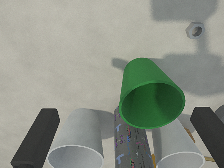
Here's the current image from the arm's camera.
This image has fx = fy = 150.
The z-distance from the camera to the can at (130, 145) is 0.20m.
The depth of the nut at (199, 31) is 0.20m.
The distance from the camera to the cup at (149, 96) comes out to 0.23m.
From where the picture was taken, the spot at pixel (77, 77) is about 0.24m away.
